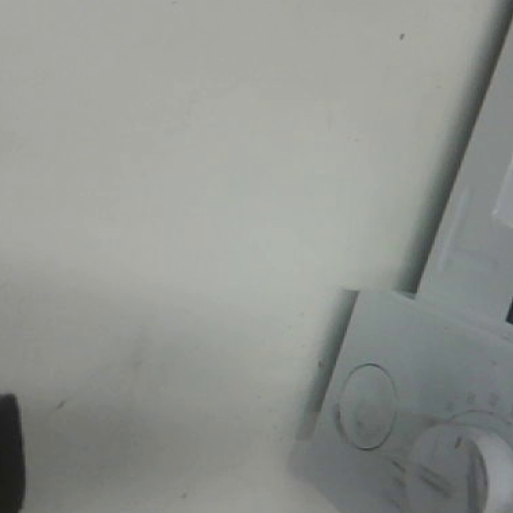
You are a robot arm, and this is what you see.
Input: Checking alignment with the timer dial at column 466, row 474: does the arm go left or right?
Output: right
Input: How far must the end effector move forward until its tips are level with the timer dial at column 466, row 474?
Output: roughly 8.0 cm
